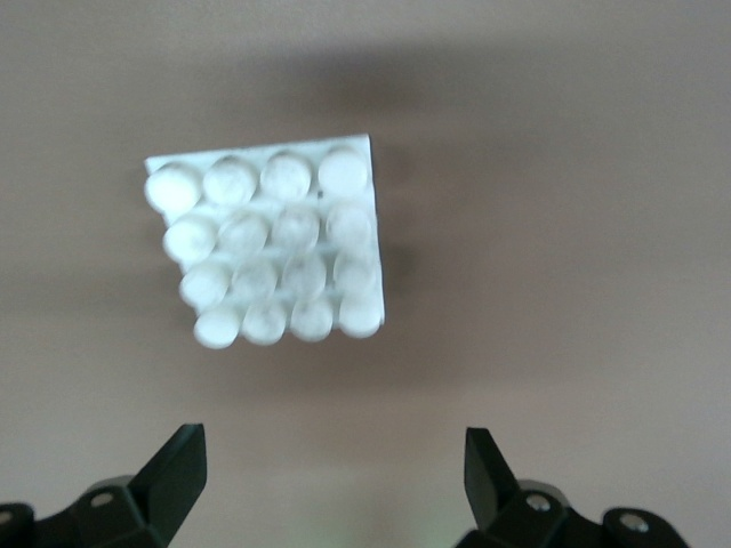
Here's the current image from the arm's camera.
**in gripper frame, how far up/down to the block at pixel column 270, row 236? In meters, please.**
Shift 0.071 m up.

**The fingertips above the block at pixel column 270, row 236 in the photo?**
No.

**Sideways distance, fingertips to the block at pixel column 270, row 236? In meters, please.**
It's 0.047 m left.

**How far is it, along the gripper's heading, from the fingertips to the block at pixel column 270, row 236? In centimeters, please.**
11.3 cm in the pointing direction.

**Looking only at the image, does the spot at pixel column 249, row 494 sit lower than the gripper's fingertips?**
Yes.

